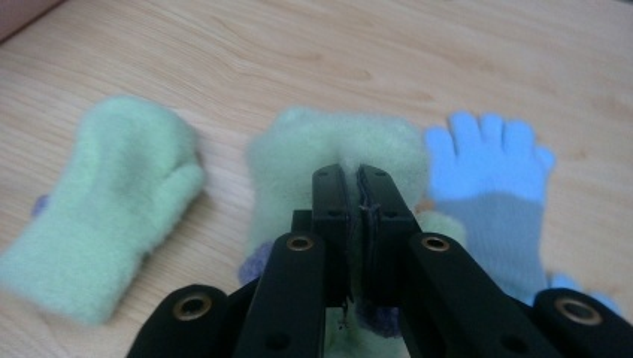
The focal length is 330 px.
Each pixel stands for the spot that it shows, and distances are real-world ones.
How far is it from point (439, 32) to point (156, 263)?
0.951 feet

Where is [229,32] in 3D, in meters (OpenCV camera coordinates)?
(-0.070, -0.118, 0.261)

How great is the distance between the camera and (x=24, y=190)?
0.179 m

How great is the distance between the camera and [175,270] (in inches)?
6.55

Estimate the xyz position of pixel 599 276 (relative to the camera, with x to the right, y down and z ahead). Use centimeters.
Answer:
(16.6, 5.8, 18.9)

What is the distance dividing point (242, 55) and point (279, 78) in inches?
1.44

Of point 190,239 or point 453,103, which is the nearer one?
point 190,239

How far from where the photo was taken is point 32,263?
146 millimetres

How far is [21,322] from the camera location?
0.487 feet

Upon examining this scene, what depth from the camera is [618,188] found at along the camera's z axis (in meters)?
0.224

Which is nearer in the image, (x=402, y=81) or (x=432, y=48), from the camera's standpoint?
(x=402, y=81)

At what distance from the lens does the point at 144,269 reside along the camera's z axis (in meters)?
0.165

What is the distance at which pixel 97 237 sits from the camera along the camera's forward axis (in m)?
0.150

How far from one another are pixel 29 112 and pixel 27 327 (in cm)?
13.3

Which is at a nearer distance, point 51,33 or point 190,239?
point 190,239

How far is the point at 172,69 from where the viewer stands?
235 millimetres

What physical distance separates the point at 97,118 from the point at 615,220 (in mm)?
324

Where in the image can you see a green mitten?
(336, 149)
